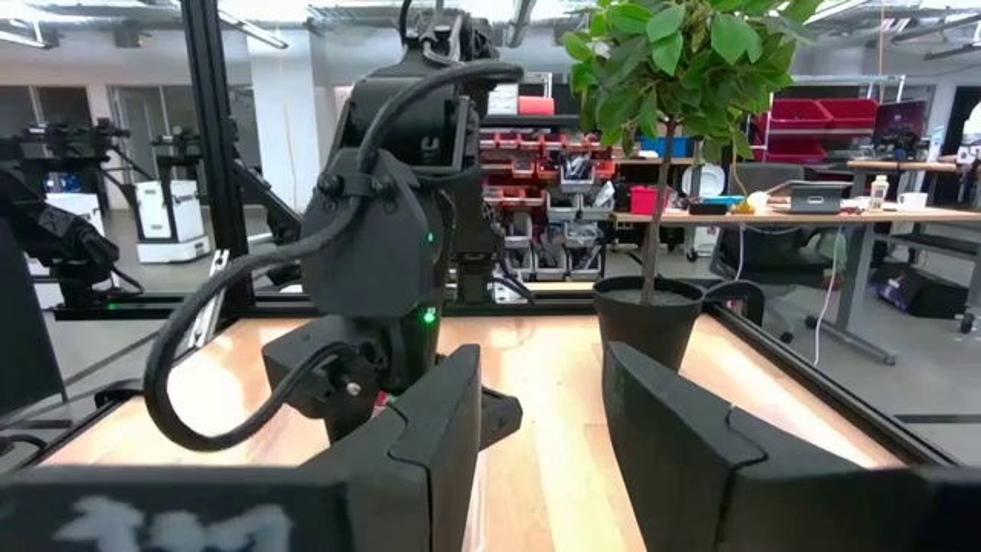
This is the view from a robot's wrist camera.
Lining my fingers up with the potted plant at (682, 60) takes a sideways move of 0.141 metres to the right.
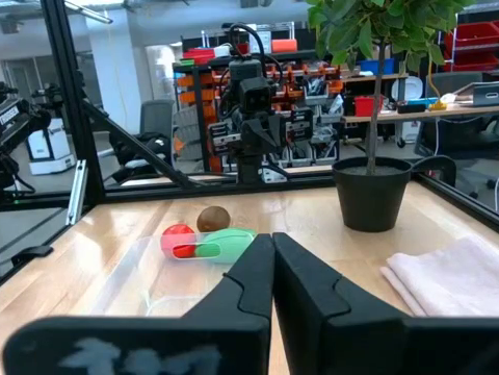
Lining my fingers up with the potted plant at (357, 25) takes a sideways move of 0.130 metres to the right.
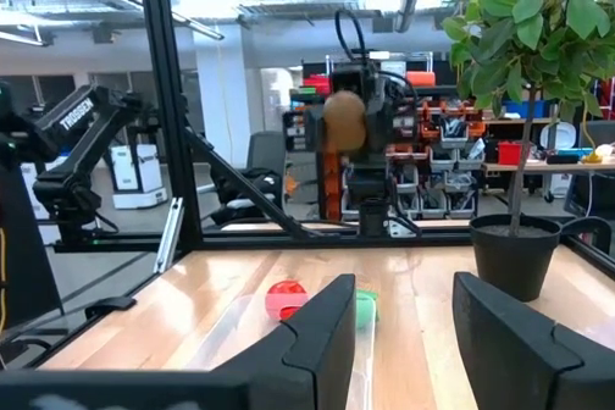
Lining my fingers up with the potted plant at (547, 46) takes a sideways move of 0.165 metres to the right.
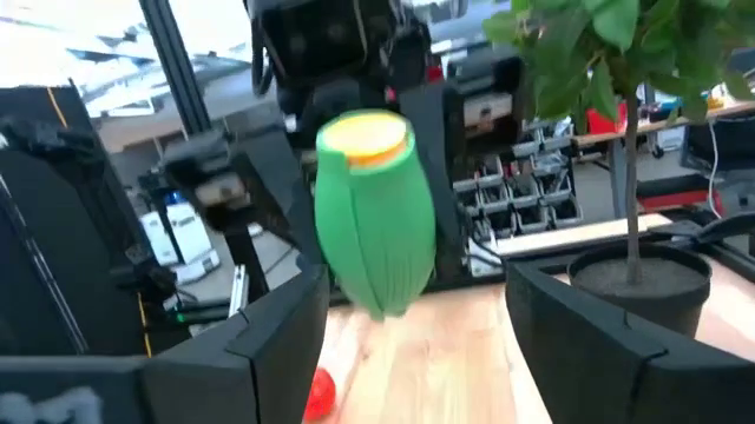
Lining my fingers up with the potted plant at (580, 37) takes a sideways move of 0.117 metres to the right.
